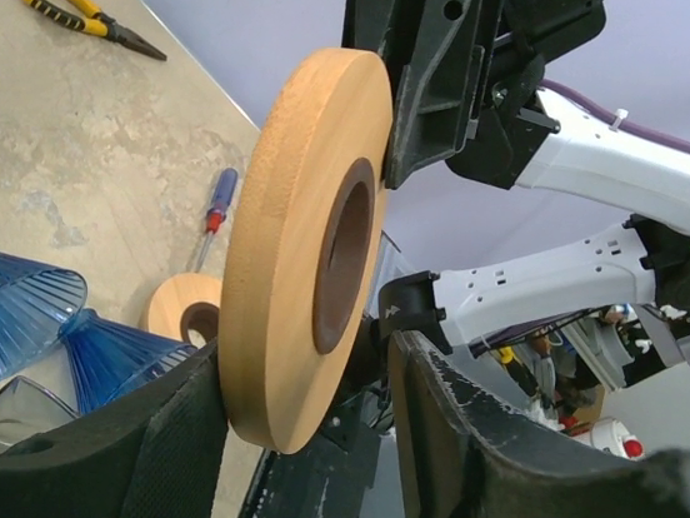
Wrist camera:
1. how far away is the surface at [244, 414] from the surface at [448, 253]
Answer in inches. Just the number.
30.0
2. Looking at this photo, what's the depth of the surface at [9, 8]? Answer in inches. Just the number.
19.6
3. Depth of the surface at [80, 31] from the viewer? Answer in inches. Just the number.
21.9
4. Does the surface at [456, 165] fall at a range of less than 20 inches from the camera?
yes
